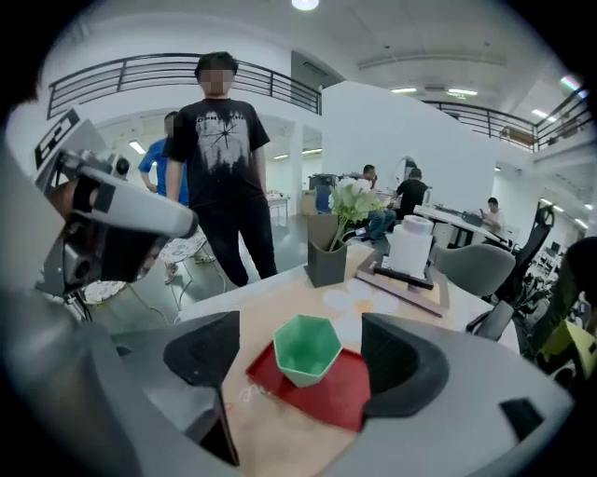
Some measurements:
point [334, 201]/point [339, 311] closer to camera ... Point [339, 311].
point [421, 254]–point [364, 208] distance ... 6.9 in.
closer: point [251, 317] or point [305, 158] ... Point [251, 317].
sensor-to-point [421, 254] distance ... 10.4 in.
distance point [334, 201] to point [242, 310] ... 14.3 in.
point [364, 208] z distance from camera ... 13.0 in.
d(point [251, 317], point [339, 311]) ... 6.7 in.
